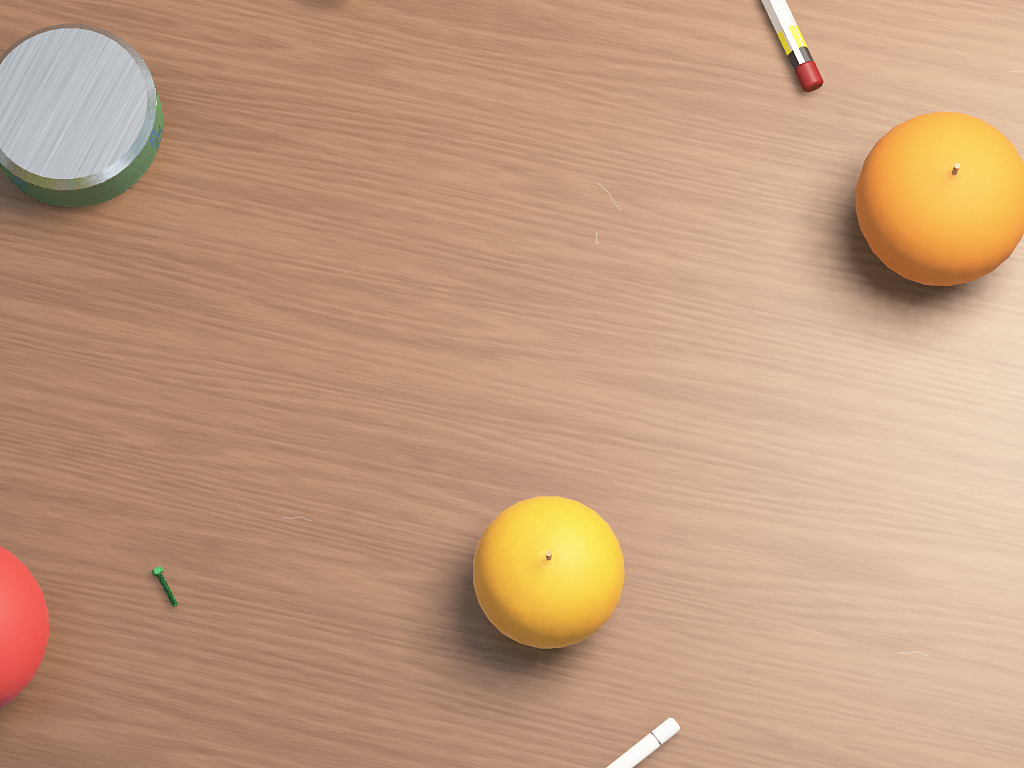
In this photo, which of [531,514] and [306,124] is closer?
[531,514]

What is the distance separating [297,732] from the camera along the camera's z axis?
137.9 centimetres

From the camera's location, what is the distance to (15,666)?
1.330 meters

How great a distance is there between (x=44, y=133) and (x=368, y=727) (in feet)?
1.058

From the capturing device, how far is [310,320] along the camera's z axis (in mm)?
1430

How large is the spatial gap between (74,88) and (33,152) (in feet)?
0.122

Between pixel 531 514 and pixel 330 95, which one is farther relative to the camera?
pixel 330 95

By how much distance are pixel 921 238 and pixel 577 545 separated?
0.706 feet

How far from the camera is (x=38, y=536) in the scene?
4.605 feet

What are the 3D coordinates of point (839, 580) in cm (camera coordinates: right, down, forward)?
(15.4, 9.2, 139.6)

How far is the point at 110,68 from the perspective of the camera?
1.427 m

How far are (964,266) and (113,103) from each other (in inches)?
16.19

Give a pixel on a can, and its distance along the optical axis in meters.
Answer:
[76,115], 1.421 meters

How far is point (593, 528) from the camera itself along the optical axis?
1.346 m

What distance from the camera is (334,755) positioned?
4.515 ft

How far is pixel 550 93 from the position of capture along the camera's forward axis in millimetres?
1459

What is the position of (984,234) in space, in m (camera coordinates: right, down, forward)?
(0.218, -0.069, 1.371)
